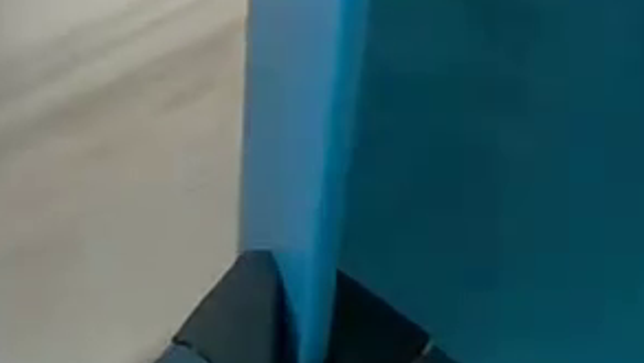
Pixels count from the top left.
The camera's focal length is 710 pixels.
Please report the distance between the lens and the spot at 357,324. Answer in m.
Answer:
0.080 m
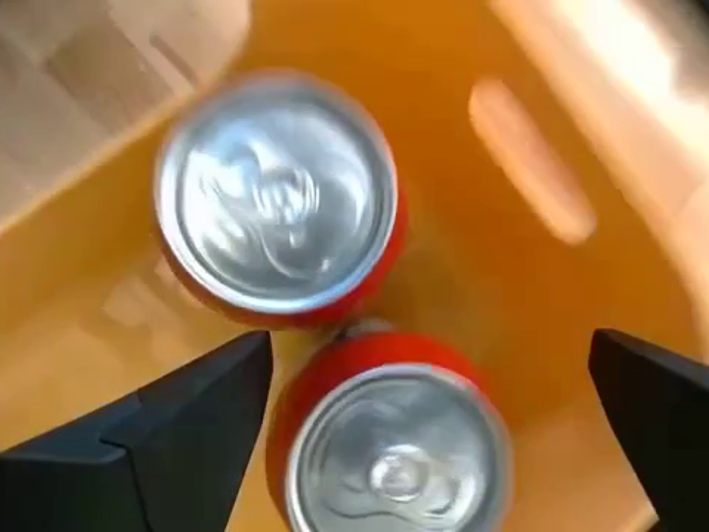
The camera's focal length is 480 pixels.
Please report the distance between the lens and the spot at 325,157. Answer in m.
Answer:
0.115 m
